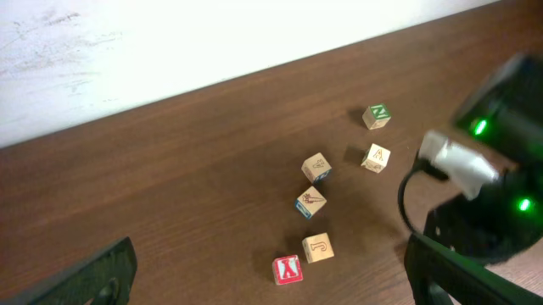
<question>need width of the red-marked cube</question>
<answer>3 centimetres</answer>
